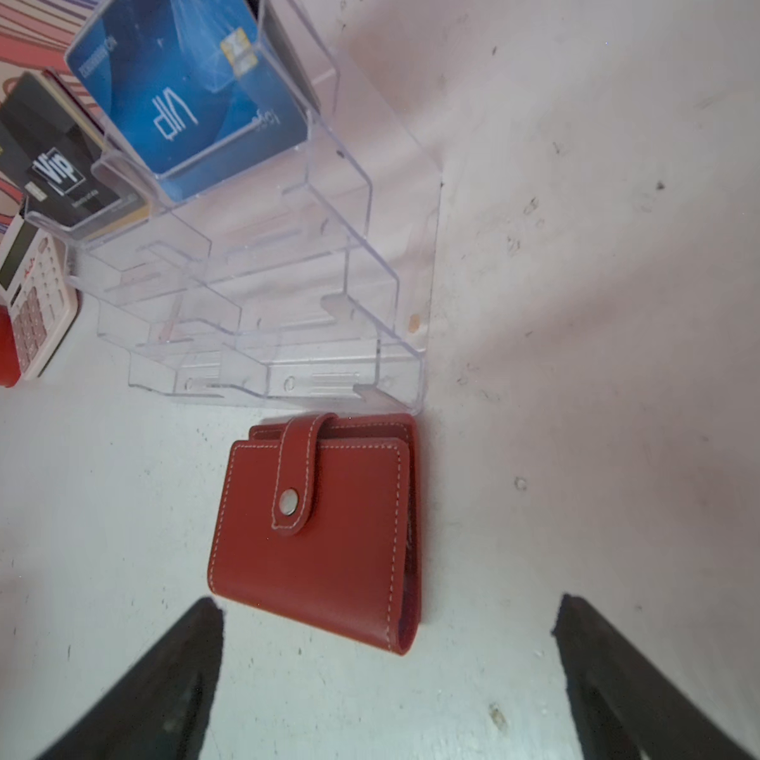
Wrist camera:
- If you cut the picture in two and binned the half with the credit cards near x=189, y=99, which half, right or left, did you bin?
= left
- The credit cards near x=189, y=99 gets reached by a sideways scan starting at the image centre if the scan goes which way, right or left?
= left
